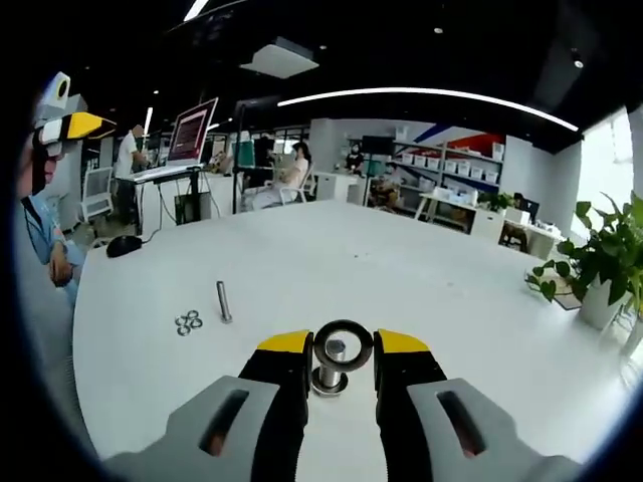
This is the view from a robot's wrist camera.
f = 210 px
the bright threaded steel stud at (330, 376) camera depth (m) = 0.15
line length the surface at (391, 170) to the bright threaded steel stud at (330, 376) (m) = 5.44
the surface at (405, 256) camera depth (m) = 0.52
distance the surface at (330, 91) to the surface at (511, 206) (m) = 4.51
closest between the surface at (516, 204) and the surface at (330, 91) = surface at (516, 204)
